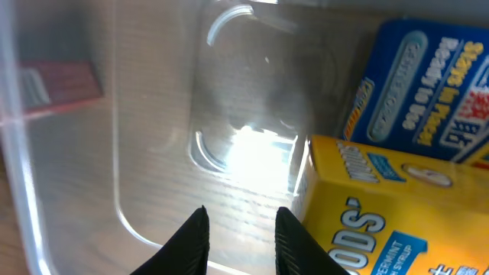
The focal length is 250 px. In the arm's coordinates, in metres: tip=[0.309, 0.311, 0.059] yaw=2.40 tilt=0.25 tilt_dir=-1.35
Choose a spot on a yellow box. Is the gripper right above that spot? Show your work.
Yellow box: pixel (391, 205)
Where the gripper would land: (264, 161)
Error right in the picture ≈ 0.047 m
Error up in the picture ≈ 0.018 m (measured parallel to the ground, though from here the point appears below the landing spot)
Picture right, in the arm's axes = (cos(yaw), sin(yaw)) = (cos(2.40), sin(2.40)) = (-0.737, 0.675)
Picture up, in the arm's axes = (-sin(yaw), cos(yaw)) = (-0.675, -0.737)
Move = error right * picture right + error up * picture up = 0.047 * (-0.737, 0.675) + 0.018 * (-0.675, -0.737) = (-0.047, 0.018) m
Goal = tip + move = (0.309, 0.311) + (-0.047, 0.018) = (0.262, 0.329) m
Length of the move = sqrt((-0.047)^2 + 0.018^2) = 0.050 m
Lined up (within 0.02 m)? 0.050 >= 0.02, so no
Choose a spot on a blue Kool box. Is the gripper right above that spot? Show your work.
Blue Kool box: pixel (420, 114)
Where the gripper would land: (264, 161)
Error right in the picture ≈ 0.067 m
Error up in the picture ≈ 0.041 m
Picture right, in the arm's axes = (cos(yaw), sin(yaw)) = (cos(2.40), sin(2.40)) = (-0.737, 0.675)
Picture up, in the arm's axes = (-sin(yaw), cos(yaw)) = (-0.675, -0.737)
Move = error right * picture right + error up * picture up = 0.067 * (-0.737, 0.675) + 0.041 * (-0.675, -0.737) = (-0.077, 0.015) m
Goal = tip + move = (0.309, 0.311) + (-0.077, 0.015) = (0.232, 0.326) m
Length of the move = sqrt((-0.077)^2 + 0.015^2) = 0.078 m
Lined up (within 0.02 m)? 0.078 >= 0.02, so no
